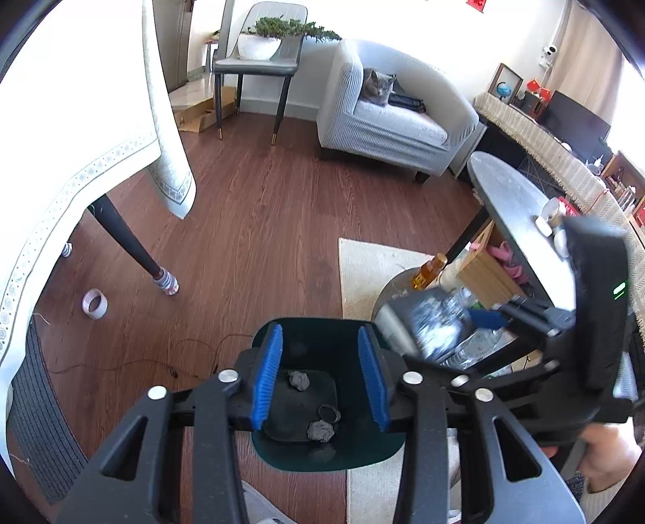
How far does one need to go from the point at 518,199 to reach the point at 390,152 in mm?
884

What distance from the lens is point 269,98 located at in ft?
4.38

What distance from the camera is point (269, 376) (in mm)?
87

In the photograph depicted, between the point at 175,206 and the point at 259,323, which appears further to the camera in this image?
the point at 259,323

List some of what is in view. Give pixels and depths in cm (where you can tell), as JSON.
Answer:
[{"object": "rug", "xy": [374, 269], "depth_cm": 81.8}, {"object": "armchair", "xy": [397, 128], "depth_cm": 92.9}, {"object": "tape roll", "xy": [94, 303]}, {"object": "bin", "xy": [281, 456]}, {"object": "cat", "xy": [378, 85], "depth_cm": 78.1}]

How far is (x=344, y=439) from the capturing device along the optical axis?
1.433 feet

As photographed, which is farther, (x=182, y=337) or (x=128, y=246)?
(x=182, y=337)

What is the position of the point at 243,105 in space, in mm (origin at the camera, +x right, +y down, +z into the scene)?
(-508, -1076, 1337)

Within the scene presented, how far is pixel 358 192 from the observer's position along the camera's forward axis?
3.485 feet

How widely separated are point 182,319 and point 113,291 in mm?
265

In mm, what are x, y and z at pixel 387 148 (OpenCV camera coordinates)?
(313, -548, 1027)

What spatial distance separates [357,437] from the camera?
15.59 inches

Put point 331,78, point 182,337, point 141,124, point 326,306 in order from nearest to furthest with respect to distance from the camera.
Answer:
point 141,124 → point 182,337 → point 326,306 → point 331,78

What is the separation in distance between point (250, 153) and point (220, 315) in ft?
2.71

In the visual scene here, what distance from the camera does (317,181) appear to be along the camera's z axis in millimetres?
1040

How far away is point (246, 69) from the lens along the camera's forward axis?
81.7 centimetres

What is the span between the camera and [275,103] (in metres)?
1.36

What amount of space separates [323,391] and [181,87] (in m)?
2.69
